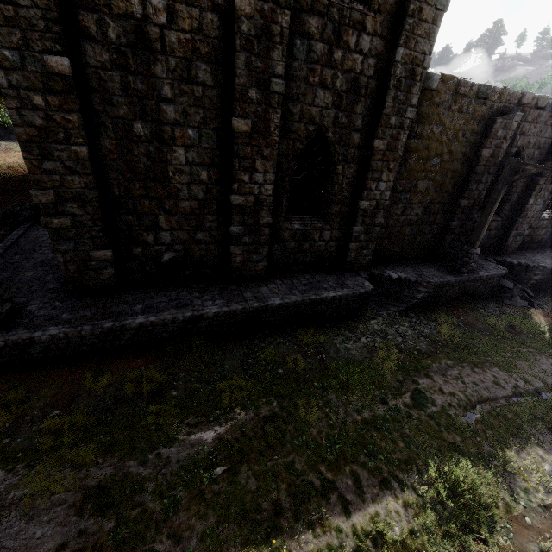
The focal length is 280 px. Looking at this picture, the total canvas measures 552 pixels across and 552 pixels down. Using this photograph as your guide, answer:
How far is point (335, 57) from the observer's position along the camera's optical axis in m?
7.61

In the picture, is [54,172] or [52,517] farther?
[54,172]

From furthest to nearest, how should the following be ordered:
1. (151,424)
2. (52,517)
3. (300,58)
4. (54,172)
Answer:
(300,58)
(54,172)
(151,424)
(52,517)

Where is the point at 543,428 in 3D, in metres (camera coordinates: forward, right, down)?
(7.02, 6.81, 3.87)

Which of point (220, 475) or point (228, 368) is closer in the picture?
point (220, 475)

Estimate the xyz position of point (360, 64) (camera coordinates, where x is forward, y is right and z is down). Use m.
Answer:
(7.95, 2.45, -6.10)

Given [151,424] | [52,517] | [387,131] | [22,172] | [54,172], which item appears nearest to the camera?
[52,517]

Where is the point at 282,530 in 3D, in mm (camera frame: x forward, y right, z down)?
(4652, 109, 4296)

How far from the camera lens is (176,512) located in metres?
4.69

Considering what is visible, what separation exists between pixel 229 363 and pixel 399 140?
902 centimetres

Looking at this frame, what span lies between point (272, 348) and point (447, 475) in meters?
4.99

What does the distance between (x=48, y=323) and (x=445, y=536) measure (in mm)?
9795

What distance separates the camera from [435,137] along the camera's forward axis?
10109mm

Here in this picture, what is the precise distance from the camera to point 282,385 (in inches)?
275

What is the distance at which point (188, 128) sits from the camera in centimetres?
723

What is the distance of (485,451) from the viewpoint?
6273 millimetres

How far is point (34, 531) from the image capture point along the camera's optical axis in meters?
4.24

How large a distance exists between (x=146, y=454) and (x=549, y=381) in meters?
11.8

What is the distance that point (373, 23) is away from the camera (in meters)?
7.56

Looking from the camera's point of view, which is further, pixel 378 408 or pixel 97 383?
pixel 378 408

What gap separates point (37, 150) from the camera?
6.21 meters

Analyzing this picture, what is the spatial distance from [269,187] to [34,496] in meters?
8.35

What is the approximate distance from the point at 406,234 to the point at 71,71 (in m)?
12.1
